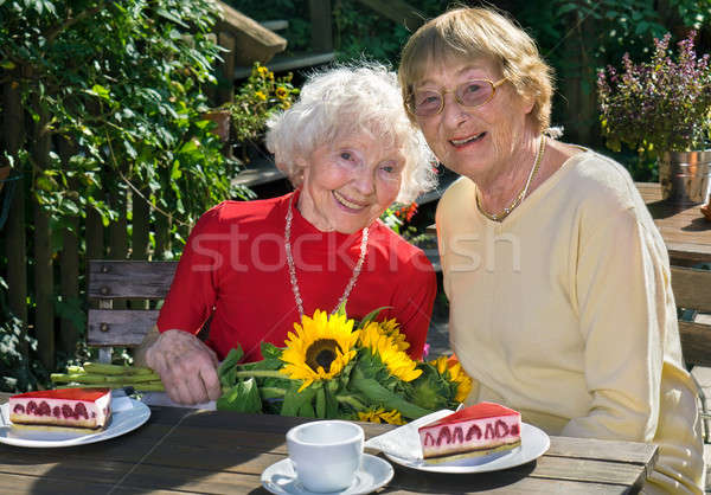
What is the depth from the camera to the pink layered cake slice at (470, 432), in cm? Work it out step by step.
Opposite edges: (420, 441), (521, 421)
Actual size across the line of sight ≈ 18.1 cm
Apparent size = √((521 - 420)² + (441 - 421)²) = 103 px
Focal length ≈ 910 px
Distance from the camera = focal length · actual size / apparent size = 910 · 18.1 / 103 = 159.9 cm
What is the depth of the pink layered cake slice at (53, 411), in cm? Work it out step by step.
Opposite edges: (8, 403), (111, 409)
Actual size across the line of sight ≈ 20.0 cm
Apparent size = √((111 - 8)² + (409 - 403)²) = 103 px
Distance from the camera = focal length · actual size / apparent size = 910 · 20.0 / 103 = 176.7 cm
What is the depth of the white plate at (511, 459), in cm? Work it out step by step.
Opposite edges: (402, 467), (549, 437)
Actual size across the line of sight ≈ 25.9 cm
Apparent size = √((549 - 402)² + (467 - 437)²) = 150 px
Distance from the camera = focal length · actual size / apparent size = 910 · 25.9 / 150 = 157.1 cm
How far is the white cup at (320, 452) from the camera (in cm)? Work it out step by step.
Opposite edges: (286, 445), (364, 445)
Actual size across the line of sight ≈ 12.5 cm
Apparent size = 364 - 286 = 78 px
Distance from the camera = focal length · actual size / apparent size = 910 · 12.5 / 78 = 145.8 cm
